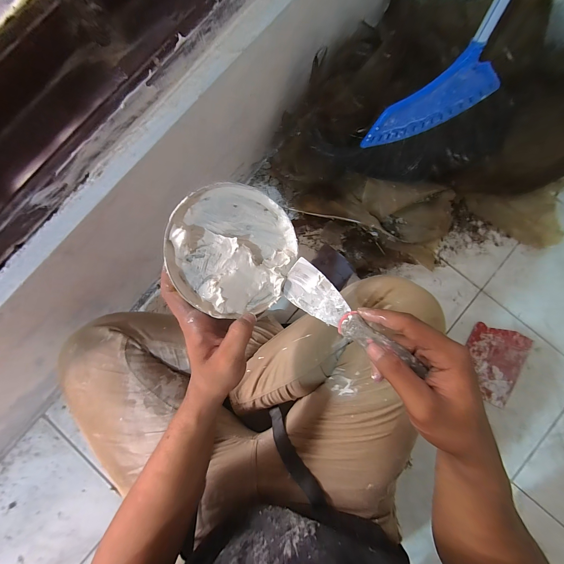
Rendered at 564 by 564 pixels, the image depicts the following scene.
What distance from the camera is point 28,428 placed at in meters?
0.61

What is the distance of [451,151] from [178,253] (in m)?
0.61

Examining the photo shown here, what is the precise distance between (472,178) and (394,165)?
0.652ft

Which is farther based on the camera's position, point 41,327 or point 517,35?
point 517,35

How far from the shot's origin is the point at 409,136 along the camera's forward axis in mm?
509

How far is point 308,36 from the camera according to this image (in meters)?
0.45

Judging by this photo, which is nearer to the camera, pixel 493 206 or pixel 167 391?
pixel 167 391

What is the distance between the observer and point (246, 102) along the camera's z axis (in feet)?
1.43

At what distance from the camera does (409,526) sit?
568 millimetres

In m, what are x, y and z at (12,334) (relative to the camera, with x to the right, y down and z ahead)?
(-0.414, 0.080, 0.382)

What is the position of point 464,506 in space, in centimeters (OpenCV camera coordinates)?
(19.0, 23.3, 25.8)

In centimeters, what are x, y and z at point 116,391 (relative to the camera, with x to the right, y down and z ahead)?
(-26.1, 17.2, 39.1)

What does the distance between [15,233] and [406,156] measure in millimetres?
695

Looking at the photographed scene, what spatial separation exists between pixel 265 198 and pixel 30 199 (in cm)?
29.0

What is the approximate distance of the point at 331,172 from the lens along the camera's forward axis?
0.61m

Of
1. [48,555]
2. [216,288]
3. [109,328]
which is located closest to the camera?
[216,288]

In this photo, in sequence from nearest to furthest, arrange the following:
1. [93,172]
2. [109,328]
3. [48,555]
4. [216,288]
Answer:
[216,288] → [93,172] → [109,328] → [48,555]

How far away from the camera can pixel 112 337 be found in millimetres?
406

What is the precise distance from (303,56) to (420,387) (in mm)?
584

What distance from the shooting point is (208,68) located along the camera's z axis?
0.35 meters

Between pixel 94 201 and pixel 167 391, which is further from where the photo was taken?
pixel 167 391

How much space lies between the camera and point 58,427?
0.61 meters

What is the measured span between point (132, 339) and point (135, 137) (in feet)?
1.01
